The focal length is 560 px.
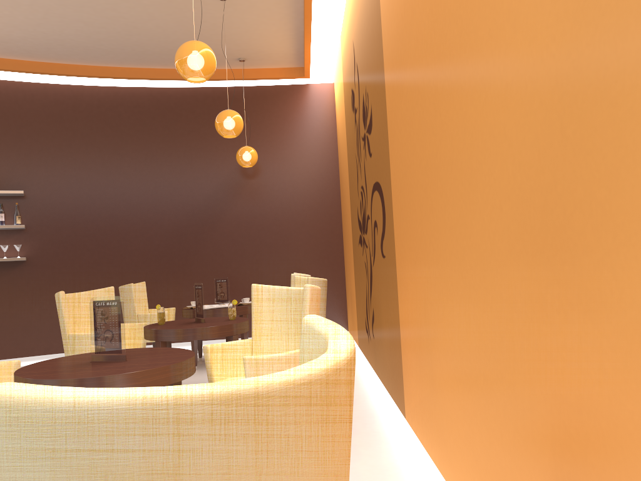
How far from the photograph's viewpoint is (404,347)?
3.43 metres

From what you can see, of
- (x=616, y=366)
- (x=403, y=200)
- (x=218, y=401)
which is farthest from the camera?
(x=403, y=200)

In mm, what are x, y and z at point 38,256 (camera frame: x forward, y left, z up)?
(7471, 3796, -215)

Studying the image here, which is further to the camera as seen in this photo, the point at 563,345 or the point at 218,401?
the point at 563,345

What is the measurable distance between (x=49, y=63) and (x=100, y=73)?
0.63m

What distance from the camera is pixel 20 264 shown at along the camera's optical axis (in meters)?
7.38

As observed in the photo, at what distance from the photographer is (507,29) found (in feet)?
4.97

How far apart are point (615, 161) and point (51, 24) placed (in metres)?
6.79

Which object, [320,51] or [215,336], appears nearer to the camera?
[215,336]

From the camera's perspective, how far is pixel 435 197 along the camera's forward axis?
243cm

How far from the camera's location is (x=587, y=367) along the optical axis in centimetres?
118

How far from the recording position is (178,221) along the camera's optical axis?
8019 millimetres

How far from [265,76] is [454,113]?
645cm

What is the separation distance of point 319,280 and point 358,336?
81.6 inches

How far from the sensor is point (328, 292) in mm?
8166

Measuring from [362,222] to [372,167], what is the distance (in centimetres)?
110

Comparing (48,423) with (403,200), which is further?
(403,200)

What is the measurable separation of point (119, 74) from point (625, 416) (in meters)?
7.92

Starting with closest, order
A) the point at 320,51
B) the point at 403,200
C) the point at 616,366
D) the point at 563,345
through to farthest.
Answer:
1. the point at 616,366
2. the point at 563,345
3. the point at 403,200
4. the point at 320,51

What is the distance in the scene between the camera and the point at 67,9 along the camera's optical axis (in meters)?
5.97

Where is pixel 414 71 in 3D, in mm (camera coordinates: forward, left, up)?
(2719, -461, 826)

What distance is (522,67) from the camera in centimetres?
144

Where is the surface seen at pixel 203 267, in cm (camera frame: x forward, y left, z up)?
(804, 170, -39)
